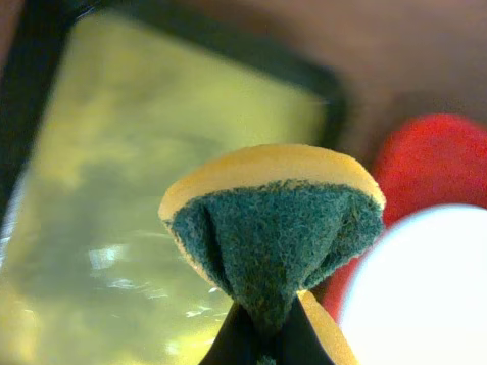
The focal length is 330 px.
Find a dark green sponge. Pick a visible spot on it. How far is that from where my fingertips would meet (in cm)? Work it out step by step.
Where the fingertips would meet: pixel (268, 302), depth ~ 9.5 cm
Dark green sponge: pixel (271, 235), depth ~ 7.2 cm
Forward = object depth - fingertip depth = 7.2 - 9.5 = -2.3 cm
Right of the fingertips ~ 0.1 cm
Down from the fingertips ~ -2.3 cm
Distance = sqrt(forward**2 + right**2 + down**2) = sqrt((-2.3)**2 + 0.1**2 + (-2.3)**2) = 3.3 cm
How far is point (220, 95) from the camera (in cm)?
22.6
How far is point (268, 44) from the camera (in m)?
0.197
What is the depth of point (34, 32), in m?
0.197
